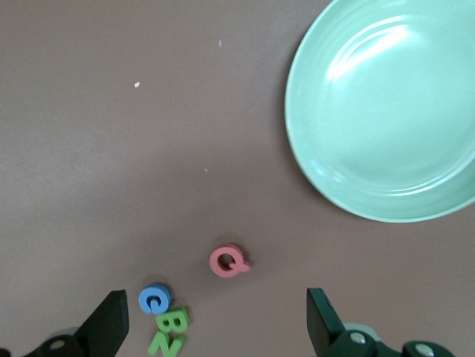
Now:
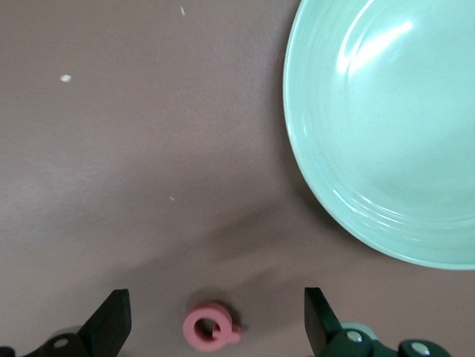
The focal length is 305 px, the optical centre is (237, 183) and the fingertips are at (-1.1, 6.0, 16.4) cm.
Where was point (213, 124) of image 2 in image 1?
[236, 120]
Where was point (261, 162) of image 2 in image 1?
[268, 147]
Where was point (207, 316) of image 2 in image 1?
[227, 253]
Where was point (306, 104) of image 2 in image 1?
[301, 109]
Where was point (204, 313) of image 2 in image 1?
[225, 251]
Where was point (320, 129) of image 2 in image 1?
[310, 127]
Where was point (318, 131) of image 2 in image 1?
[308, 128]
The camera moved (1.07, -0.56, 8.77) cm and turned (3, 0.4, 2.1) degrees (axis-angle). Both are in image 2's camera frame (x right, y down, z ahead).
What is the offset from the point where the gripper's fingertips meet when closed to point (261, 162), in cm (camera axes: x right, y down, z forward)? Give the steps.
Match in image 1: (268, 147)
Lens distortion: small
With the camera's turn undone = (268, 147) rotated by (-3, -0.4, -2.1) degrees = (265, 162)
Shift in x = 265 - 261 = 4 px, too small to triangulate
Estimated depth: about 18.7 cm
Right of the camera = (x - centre x) * depth / focal length = (261 - 237) * 18.7 / 305 = 1.5 cm
Down from the camera = (y - centre y) * depth / focal length = (162 - 183) * 18.7 / 305 = -1.3 cm
From the fingertips = (right, down, depth) - fingertips = (1.5, -1.3, 18.7) - (-1.1, 6.0, 16.4) = (2.6, -7.3, 2.3) cm
Between the fingers? no
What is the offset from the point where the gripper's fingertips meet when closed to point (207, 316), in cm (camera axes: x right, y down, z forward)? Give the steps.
Match in image 1: (227, 253)
Lens distortion: small
With the camera's turn undone = (227, 253) rotated by (-3, -0.4, -2.1) degrees = (228, 270)
Shift in y = 270 - 316 = -46 px
Pixels from centre = 270 - 183 = 87 px
Depth = (focal length * move down - pixels from centre * move ahead) / shift = (305 * (-0.56) - 87 * 8.77) / (-46) = (-170.8 - 762.99) / (-46) = -933.79 / (-46) = 20.3 cm
Right of the camera = (x - centre x) * depth / focal length = (207 - 237) * 20.3 / 305 = -2.0 cm
Down from the camera = (y - centre y) * depth / focal length = (316 - 183) * 20.3 / 305 = 8.9 cm
From the fingertips = (right, down, depth) - fingertips = (-2.0, 8.9, 20.3) - (-1.1, 6.0, 16.4) = (-0.9, 2.9, 3.9) cm
Between the fingers? no
